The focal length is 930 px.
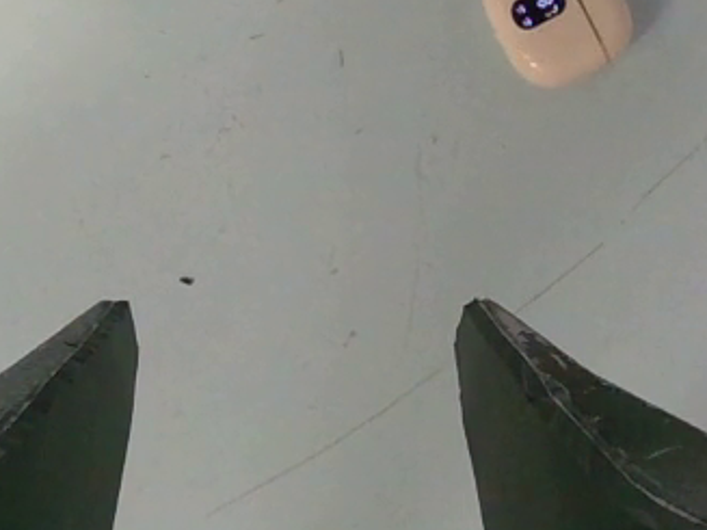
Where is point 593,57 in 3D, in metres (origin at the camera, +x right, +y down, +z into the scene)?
(0.083, -0.073, 0.327)

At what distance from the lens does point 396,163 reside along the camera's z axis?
1.188 ft

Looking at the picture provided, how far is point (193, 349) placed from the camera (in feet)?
1.250

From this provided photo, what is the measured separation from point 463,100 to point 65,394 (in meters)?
0.275

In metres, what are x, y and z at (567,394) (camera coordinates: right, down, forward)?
(0.023, 0.014, 0.103)

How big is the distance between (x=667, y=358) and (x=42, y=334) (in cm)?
25.3

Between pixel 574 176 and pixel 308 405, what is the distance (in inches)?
5.29

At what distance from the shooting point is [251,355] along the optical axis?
14.78 inches

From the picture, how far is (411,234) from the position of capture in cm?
36.1

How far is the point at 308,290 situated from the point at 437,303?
2.03 inches

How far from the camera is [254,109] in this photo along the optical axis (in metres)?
0.376

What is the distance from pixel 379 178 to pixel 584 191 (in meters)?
0.077

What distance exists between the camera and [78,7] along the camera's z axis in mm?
395

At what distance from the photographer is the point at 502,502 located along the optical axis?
12.1cm

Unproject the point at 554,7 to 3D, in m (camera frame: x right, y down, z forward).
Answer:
(0.070, -0.090, 0.326)

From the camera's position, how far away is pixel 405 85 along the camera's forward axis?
362mm

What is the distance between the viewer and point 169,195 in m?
0.385

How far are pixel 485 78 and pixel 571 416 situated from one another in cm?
27.3
